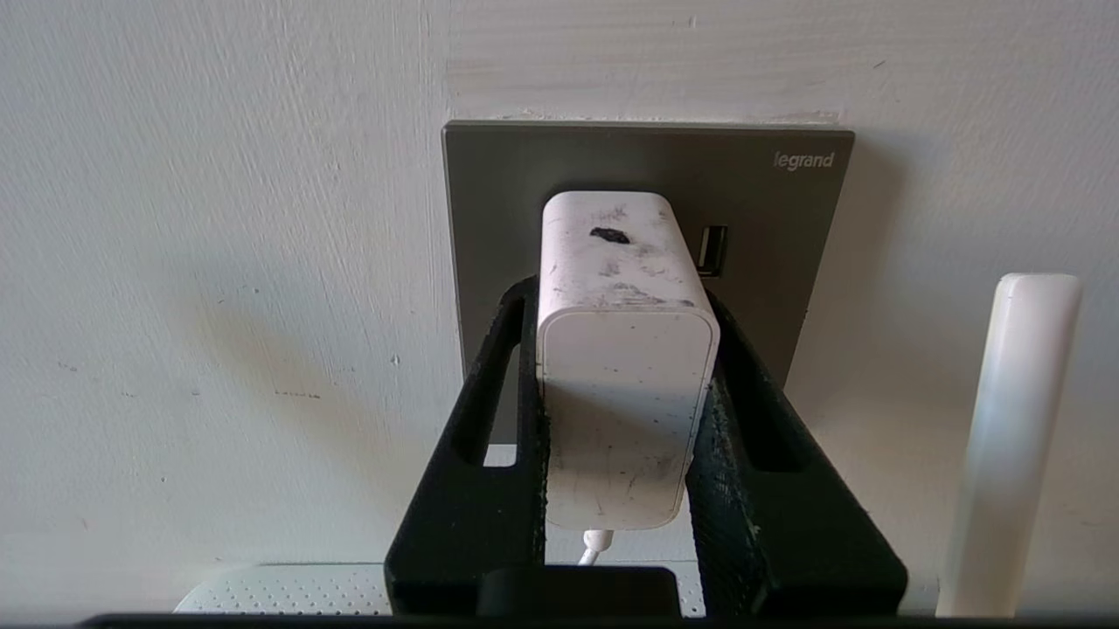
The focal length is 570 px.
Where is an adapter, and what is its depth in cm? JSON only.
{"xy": [622, 349], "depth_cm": 9.4}
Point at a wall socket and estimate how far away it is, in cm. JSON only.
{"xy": [648, 175], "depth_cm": 12.5}
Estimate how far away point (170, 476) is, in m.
0.180
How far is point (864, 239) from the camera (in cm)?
14.3
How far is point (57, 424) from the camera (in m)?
0.169
